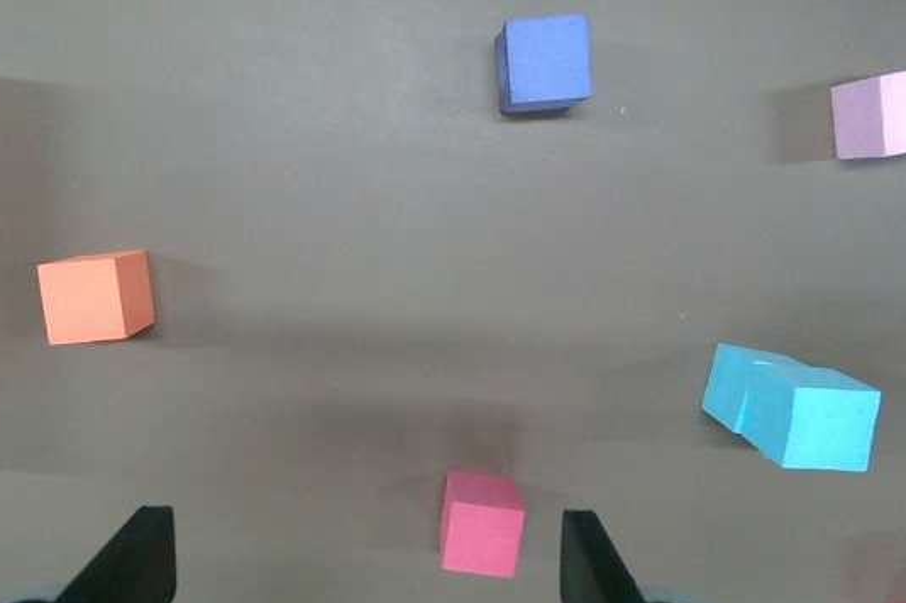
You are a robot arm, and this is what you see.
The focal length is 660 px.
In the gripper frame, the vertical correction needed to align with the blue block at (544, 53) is 19.5 centimetres up.
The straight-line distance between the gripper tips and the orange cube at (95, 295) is 40.3 centimetres.
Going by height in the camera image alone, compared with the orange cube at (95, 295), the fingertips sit lower.
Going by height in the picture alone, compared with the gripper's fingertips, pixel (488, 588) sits lower.
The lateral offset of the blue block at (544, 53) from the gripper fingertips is 10.5 centimetres to the right.
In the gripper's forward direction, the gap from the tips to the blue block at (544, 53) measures 32.6 centimetres.
